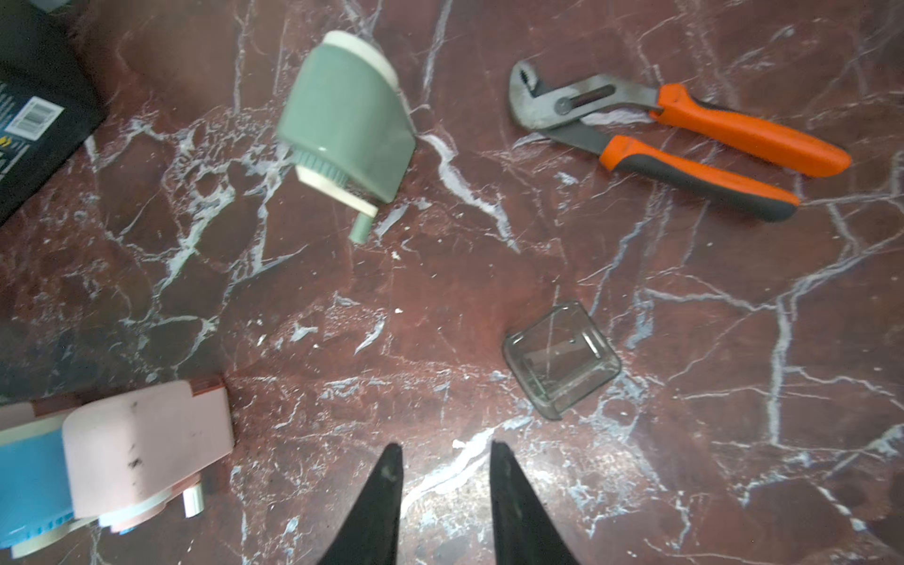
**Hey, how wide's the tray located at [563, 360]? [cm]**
6.5 centimetres.

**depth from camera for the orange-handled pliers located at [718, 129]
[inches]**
7.8 inches.

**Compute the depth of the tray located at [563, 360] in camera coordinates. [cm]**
22.0 centimetres.

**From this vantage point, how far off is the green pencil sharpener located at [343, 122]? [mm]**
176 millimetres.

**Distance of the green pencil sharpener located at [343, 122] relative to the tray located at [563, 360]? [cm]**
19.8 centimetres.

